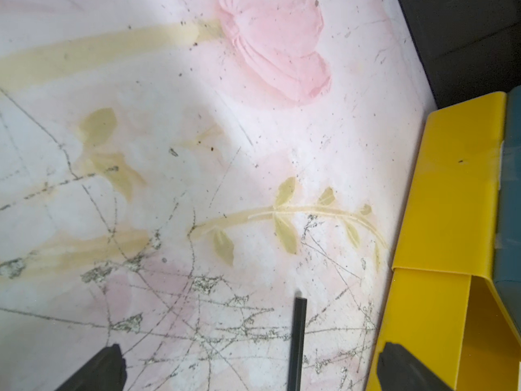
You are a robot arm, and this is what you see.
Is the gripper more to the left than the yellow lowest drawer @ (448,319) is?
yes

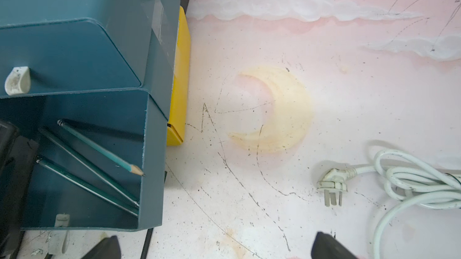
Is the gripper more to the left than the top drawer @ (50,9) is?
no

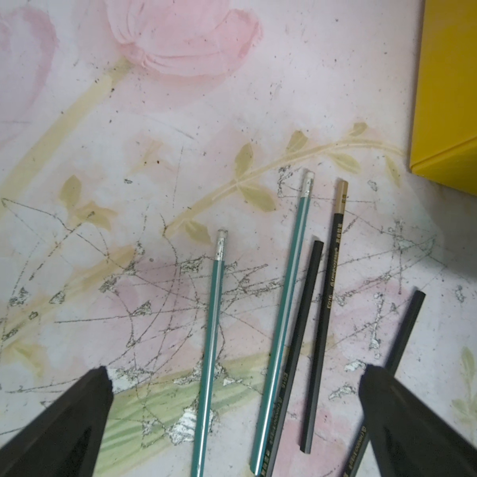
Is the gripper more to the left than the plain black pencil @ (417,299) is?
yes

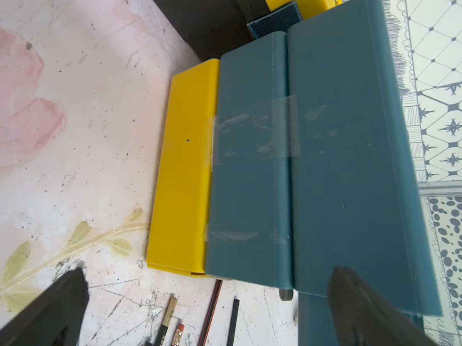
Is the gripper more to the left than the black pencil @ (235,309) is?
yes

